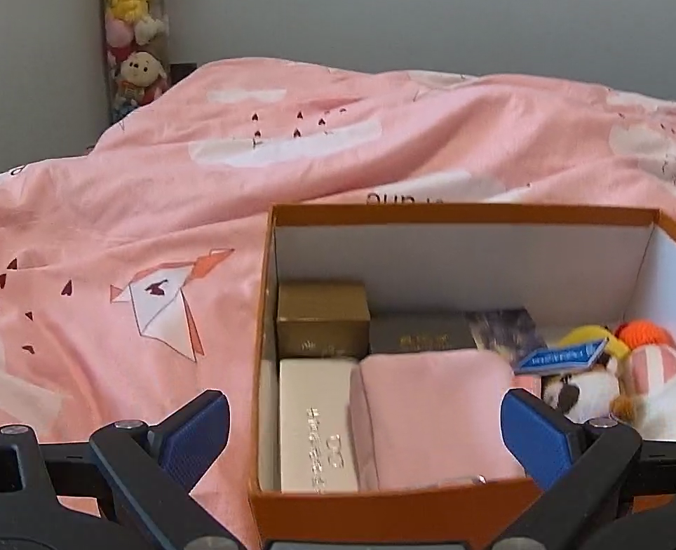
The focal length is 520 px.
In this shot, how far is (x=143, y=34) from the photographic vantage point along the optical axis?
1.818 meters

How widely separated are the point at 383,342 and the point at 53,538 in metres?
0.299

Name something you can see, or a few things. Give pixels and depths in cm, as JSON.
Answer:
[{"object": "orange box", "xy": [385, 509], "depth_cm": 16.5}, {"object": "pink duvet", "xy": [98, 253], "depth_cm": 42.8}]

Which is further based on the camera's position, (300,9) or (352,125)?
(300,9)

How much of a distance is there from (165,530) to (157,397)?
0.264 metres

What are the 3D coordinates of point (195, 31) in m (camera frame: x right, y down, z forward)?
(-0.602, -1.008, 1.969)

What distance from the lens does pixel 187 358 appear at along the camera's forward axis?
1.136ft

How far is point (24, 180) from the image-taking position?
466 millimetres

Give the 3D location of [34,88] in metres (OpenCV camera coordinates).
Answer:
(-1.044, -0.629, 1.493)

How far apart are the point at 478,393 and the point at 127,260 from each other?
1.017ft

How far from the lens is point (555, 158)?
0.561 metres

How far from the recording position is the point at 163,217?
0.466 m

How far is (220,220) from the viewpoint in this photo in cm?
47.5

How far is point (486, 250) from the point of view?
0.364 meters

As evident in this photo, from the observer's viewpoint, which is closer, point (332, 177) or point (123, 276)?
point (123, 276)

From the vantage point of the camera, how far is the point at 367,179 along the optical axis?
53.0cm

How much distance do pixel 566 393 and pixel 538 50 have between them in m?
1.941

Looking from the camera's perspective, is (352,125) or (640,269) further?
(352,125)
